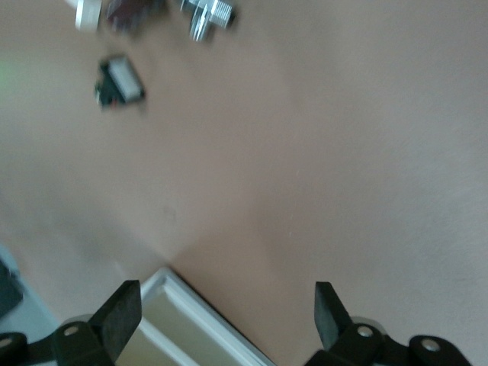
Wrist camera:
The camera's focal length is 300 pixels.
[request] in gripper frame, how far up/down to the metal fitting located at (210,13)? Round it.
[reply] Up 0.21 metres
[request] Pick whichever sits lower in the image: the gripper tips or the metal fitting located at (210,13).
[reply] The gripper tips
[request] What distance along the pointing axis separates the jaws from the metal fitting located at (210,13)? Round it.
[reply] 0.12 metres
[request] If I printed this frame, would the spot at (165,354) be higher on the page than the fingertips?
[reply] No
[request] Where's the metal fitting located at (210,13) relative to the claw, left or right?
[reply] Left
